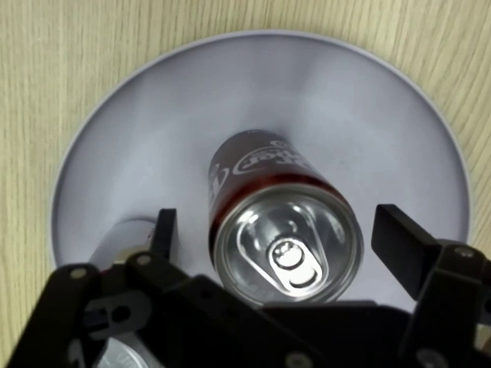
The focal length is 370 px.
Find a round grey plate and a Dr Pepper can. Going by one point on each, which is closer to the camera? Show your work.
Round grey plate: at (386, 128), depth ~ 22.5 cm
Dr Pepper can: at (279, 204), depth ~ 13.7 cm
Depths: 13.7 < 22.5
Closer: Dr Pepper can
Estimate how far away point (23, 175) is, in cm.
24.0
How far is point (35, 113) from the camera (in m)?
0.23
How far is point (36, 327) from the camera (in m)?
0.09
